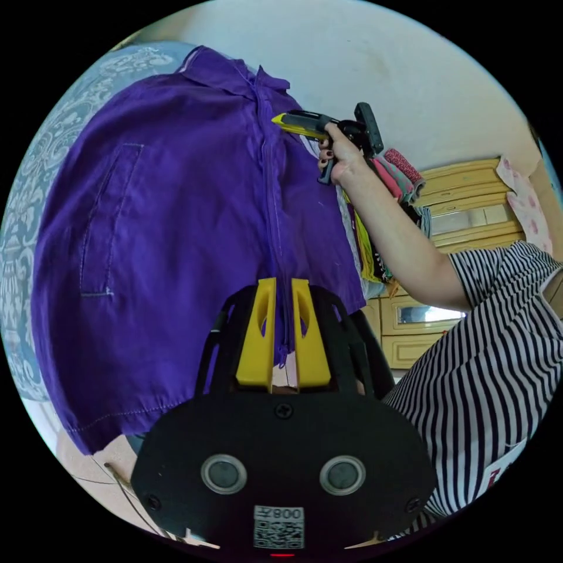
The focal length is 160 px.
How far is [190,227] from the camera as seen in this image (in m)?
0.156

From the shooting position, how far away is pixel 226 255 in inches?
7.35

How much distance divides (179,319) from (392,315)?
192.7cm

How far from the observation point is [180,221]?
14.6cm

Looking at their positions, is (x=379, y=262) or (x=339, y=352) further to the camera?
(x=379, y=262)

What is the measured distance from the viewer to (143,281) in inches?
4.61

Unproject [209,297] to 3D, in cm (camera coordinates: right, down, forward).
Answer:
(-7.9, 1.2, 16.1)

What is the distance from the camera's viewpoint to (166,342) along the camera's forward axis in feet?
0.405

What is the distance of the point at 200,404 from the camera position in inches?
1.81

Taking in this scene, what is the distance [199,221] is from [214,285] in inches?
3.00

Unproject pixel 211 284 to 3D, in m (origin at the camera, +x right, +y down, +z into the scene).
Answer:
(-0.079, -0.002, 0.166)

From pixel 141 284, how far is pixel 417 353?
213.2cm

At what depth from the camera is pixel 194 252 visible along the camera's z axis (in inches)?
6.18

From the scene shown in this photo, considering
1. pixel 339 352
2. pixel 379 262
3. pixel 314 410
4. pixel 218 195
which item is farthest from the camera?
pixel 379 262

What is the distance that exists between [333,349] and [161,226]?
18.1cm

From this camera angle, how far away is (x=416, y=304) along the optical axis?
135.6cm

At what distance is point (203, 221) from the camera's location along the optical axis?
0.169m

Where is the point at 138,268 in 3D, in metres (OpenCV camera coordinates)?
(-0.134, -0.015, 0.114)

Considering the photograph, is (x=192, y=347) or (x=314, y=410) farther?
(x=192, y=347)

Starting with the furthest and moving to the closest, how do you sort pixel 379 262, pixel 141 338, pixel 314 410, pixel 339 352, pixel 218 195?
pixel 379 262
pixel 218 195
pixel 141 338
pixel 339 352
pixel 314 410

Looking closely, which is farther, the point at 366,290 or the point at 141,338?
the point at 366,290

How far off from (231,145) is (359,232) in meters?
0.582

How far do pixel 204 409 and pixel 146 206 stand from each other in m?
0.183
